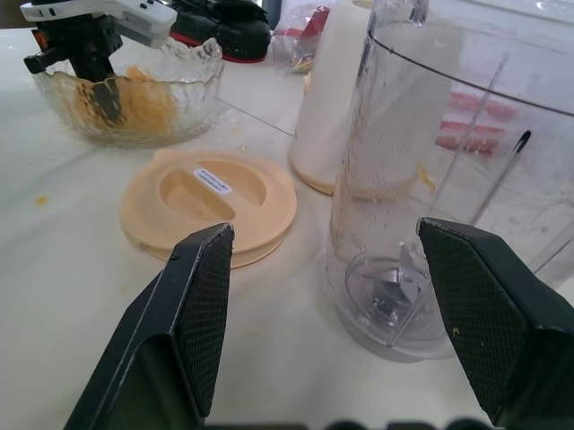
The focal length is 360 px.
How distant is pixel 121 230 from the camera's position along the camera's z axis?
255 millimetres

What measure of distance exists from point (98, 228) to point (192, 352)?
0.222 metres

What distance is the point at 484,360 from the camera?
0.226 ft

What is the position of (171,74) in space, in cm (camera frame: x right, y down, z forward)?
(-13.4, -16.9, 42.3)

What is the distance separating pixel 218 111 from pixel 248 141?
81mm

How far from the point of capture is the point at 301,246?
27.1cm

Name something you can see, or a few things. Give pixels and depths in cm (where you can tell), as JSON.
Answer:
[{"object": "blender jar", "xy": [395, 153]}, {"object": "cream lid", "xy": [251, 216], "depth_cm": 26.3}]

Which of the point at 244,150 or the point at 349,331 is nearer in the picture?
the point at 349,331

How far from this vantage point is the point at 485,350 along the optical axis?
0.069m

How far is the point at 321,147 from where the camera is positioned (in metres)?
0.310

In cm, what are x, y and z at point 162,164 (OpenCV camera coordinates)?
(-10.0, -4.2, 29.2)

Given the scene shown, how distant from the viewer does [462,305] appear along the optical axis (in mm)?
77

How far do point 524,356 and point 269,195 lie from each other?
237 mm

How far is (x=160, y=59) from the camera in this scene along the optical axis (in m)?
0.425

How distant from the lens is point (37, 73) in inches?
11.24

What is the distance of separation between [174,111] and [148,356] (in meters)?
0.322

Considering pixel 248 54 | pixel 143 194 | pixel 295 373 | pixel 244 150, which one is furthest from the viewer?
pixel 248 54

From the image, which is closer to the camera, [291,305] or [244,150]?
[291,305]
